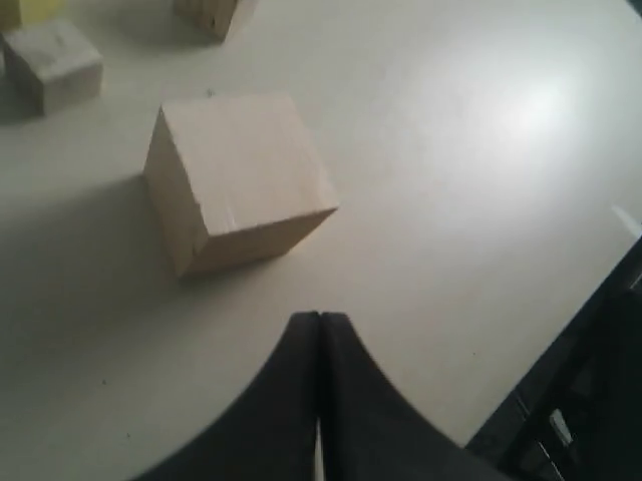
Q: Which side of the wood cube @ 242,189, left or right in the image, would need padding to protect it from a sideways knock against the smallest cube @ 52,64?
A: left
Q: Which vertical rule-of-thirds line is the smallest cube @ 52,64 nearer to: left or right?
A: left
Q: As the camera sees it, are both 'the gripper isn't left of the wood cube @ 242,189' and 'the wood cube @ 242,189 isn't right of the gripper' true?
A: yes
